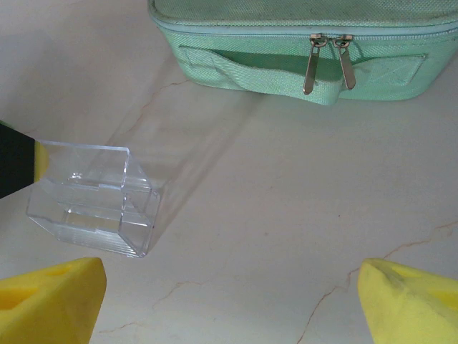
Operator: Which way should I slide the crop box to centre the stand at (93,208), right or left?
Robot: Left.
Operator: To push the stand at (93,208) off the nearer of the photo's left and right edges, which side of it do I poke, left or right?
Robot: Right.
